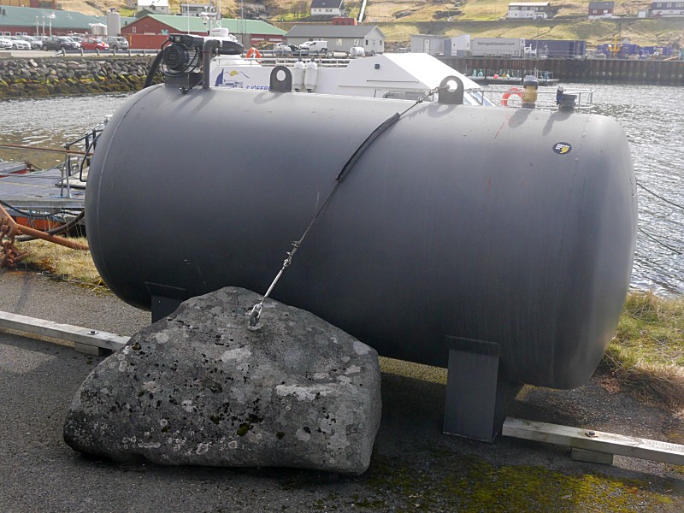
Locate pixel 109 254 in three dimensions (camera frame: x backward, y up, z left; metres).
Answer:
(-4.93, 0.01, 1.42)

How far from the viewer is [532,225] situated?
385cm

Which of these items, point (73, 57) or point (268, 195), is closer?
point (268, 195)

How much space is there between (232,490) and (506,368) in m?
1.52

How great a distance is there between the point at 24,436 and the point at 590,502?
287 centimetres

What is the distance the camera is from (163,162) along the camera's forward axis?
4664 millimetres

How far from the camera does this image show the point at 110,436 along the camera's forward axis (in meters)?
3.88

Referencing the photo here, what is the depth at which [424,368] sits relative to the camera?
5.39m

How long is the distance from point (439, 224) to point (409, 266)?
273mm

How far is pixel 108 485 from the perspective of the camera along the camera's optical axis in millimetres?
3736

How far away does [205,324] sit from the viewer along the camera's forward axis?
4141 millimetres

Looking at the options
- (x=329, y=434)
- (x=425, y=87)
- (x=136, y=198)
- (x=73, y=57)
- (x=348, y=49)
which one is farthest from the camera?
(x=348, y=49)

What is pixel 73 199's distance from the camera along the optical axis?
1311 centimetres

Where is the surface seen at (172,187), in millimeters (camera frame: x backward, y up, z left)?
(-4602, 393, 968)

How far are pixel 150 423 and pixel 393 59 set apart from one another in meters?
18.7

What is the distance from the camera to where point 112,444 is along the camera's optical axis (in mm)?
3879

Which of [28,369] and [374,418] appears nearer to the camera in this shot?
[374,418]

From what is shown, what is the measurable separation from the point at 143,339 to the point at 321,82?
20307 mm

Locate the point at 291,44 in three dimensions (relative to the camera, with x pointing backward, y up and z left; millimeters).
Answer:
(-77812, 20489, 4823)

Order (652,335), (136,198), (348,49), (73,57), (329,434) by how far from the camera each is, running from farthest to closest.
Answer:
(348,49) > (73,57) > (652,335) > (136,198) > (329,434)

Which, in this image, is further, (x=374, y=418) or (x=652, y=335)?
(x=652, y=335)

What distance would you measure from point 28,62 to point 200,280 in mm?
52685

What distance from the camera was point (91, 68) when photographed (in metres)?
54.9
